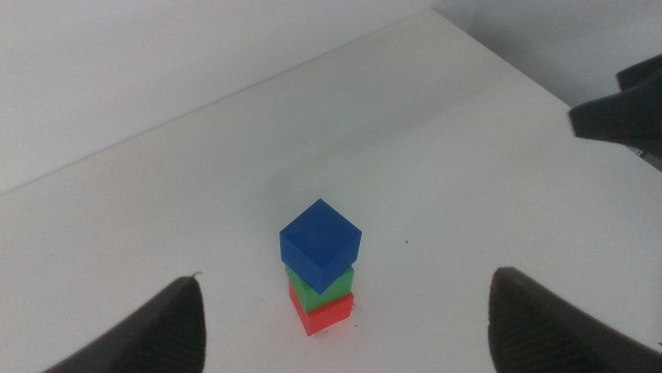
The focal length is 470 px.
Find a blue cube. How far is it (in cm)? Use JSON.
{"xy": [321, 237], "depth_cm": 39.0}
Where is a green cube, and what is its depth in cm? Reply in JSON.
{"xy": [311, 299], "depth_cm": 42.9}
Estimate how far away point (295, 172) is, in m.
0.62
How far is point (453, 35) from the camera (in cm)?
78.6
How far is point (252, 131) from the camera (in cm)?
66.0
